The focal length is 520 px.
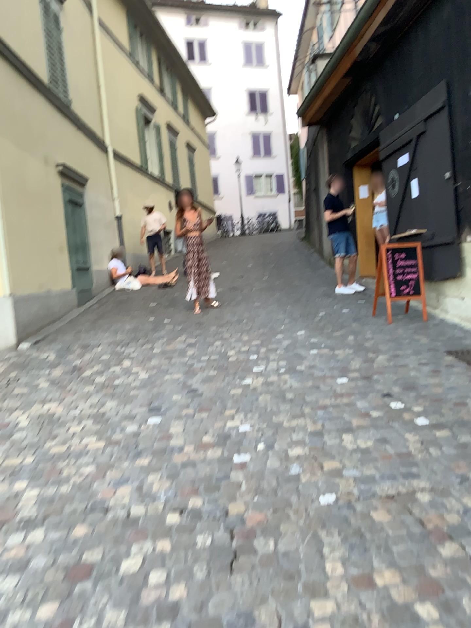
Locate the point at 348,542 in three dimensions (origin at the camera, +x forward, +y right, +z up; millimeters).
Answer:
(2221, 485, -1002)

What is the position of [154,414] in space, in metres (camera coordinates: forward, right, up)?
(3.82, -0.59, -0.79)

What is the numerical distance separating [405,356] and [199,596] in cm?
341

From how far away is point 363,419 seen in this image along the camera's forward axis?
350 cm

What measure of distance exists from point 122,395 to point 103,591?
233cm

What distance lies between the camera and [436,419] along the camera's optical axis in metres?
3.41

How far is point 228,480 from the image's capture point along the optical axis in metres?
2.81

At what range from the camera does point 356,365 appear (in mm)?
4668

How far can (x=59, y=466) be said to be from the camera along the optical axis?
10.2ft

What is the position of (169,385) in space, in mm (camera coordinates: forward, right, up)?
(4473, -559, -670)

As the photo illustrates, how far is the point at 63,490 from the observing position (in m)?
2.82

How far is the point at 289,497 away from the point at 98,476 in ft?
3.64

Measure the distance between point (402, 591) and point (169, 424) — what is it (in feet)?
6.68

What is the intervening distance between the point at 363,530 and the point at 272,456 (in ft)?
2.78

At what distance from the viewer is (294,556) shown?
2152 millimetres

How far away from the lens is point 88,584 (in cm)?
207

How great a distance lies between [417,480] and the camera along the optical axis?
2.67 metres
